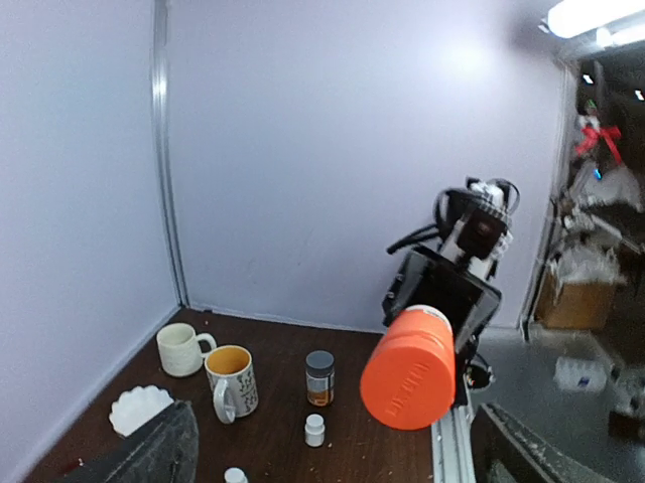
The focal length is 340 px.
Judging by eye, the box is 31 inches from the camera.
To fit around the bottle located at (318, 361), the fingers should spread 2 inches.
Judging by eye, the orange cap is 7 inches from the camera.
